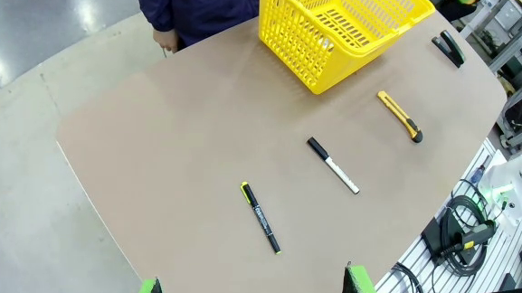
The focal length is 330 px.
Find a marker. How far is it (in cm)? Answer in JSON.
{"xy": [334, 164], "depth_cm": 59.4}
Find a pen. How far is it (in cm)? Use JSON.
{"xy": [260, 217], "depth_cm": 54.3}
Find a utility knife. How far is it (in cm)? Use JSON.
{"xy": [400, 116], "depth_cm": 65.7}
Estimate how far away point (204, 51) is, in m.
0.645
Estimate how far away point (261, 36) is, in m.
0.649
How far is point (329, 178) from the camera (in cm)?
59.1
